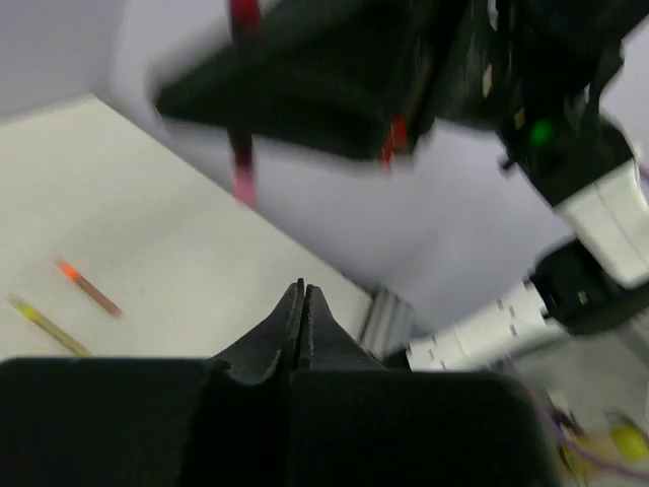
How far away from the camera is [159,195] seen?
737mm

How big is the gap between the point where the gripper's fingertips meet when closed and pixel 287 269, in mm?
640

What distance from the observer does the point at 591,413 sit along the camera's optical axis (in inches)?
34.29

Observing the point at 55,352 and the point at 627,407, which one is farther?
the point at 627,407

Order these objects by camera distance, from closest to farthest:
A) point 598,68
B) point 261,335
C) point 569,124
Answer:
1. point 261,335
2. point 598,68
3. point 569,124

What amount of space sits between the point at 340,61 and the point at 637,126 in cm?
63.9

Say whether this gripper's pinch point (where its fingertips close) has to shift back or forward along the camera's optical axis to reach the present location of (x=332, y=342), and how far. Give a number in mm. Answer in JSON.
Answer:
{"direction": "back", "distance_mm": 58}

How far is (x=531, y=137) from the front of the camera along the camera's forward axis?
0.232 meters

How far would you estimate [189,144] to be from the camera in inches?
32.83

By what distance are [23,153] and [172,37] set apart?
0.331 meters

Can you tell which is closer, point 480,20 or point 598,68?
point 480,20

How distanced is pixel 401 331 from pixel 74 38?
0.783 m

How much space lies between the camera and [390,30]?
14.0 cm

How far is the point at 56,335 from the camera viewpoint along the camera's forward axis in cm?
48.8

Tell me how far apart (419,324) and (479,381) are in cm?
88.2

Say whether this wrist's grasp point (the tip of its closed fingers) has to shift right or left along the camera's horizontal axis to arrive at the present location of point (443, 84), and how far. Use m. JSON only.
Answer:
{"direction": "right", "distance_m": 0.053}

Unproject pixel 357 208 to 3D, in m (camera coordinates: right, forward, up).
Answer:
(0.068, 0.787, 0.074)

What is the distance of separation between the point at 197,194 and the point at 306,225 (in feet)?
0.759

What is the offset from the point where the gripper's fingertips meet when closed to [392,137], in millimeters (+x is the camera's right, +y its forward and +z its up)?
(34, 8, 61)

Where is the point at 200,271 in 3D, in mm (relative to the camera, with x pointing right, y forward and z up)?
(-208, 672, -43)

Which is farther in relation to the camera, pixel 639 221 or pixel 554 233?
pixel 554 233

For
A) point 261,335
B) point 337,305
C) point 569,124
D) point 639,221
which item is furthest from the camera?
point 337,305

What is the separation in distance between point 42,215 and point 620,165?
695mm

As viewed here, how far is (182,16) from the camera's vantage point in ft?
2.334

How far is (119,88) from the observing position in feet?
2.601

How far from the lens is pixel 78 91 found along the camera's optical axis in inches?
27.69

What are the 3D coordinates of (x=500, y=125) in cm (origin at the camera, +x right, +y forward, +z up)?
(9.3, 20.6, 6.3)
